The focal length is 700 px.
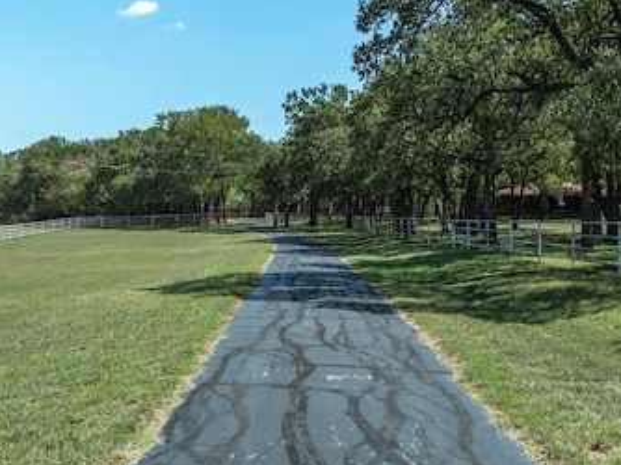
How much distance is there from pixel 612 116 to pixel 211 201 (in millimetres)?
64470

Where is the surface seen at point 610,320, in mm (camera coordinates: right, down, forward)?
(3950, 1162, 9376)

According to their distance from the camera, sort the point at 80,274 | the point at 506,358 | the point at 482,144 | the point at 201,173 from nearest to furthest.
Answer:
1. the point at 506,358
2. the point at 80,274
3. the point at 482,144
4. the point at 201,173

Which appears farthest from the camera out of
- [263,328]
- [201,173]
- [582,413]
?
[201,173]

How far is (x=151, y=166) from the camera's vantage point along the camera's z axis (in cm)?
7382

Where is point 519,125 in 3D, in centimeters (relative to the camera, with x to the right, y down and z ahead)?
(617, -316, 2097)

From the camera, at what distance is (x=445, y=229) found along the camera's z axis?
3457 cm

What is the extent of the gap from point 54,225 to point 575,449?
70.5 metres

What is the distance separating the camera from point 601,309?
1016 centimetres

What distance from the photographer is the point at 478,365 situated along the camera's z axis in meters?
7.20

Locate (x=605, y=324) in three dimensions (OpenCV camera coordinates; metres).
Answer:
(3.82, 1.19, 9.23)

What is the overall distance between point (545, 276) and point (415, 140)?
360 inches

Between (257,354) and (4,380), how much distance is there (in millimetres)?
2626

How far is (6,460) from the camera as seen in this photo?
4559 mm

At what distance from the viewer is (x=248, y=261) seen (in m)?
23.2

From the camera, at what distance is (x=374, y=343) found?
850 cm

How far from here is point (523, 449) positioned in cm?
474

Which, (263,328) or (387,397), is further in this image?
(263,328)

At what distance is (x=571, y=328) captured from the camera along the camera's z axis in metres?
9.28

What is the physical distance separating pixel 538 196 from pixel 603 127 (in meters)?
57.1

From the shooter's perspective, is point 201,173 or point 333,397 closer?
point 333,397

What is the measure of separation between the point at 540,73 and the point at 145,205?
63.5m
